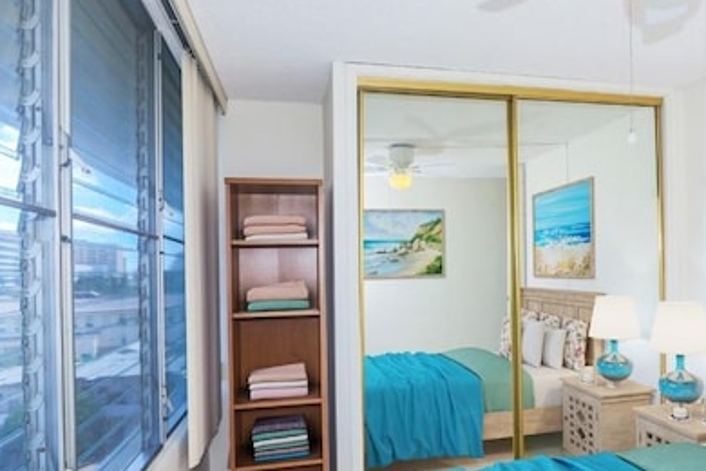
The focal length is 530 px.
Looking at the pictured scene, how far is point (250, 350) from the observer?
3.24 meters

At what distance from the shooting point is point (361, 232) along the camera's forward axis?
9.75 ft

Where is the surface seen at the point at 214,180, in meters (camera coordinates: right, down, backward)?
(-0.84, -0.34, -3.49)

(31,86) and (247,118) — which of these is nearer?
(31,86)

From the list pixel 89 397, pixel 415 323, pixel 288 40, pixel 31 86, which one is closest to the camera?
pixel 31 86

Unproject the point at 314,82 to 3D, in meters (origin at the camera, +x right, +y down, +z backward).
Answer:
(-0.21, -0.90, -3.25)

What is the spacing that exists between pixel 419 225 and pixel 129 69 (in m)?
1.70

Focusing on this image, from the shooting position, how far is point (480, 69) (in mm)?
2996

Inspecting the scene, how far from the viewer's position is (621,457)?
205 cm

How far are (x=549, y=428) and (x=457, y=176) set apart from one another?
5.52ft

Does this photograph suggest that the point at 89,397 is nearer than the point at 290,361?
Yes

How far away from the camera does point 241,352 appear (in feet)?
10.6

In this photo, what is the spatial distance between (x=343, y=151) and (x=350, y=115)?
0.20m

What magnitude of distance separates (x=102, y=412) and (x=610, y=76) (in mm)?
3057

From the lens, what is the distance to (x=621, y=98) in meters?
3.21

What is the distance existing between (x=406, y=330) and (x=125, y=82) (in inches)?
74.6

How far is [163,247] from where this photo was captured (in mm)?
2720

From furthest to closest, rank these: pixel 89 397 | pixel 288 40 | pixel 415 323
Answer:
1. pixel 415 323
2. pixel 288 40
3. pixel 89 397

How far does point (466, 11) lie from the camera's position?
232 cm

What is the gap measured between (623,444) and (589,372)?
461mm

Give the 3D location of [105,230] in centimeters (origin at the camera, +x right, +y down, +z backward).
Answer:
(-83, -1, -196)

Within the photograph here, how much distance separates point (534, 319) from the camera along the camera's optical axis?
314 centimetres
